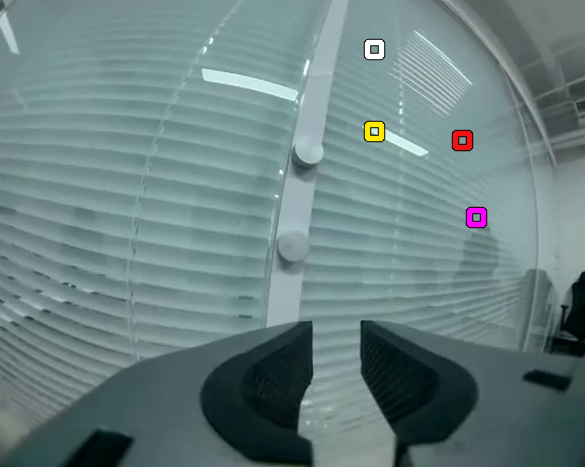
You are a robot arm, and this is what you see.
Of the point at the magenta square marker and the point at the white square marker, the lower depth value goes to the point at the white square marker.
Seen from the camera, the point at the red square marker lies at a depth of 31.6 cm.
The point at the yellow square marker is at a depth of 25.5 cm.
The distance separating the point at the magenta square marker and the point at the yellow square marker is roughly 33.4 cm.
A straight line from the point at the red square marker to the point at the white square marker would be 29.8 cm long.
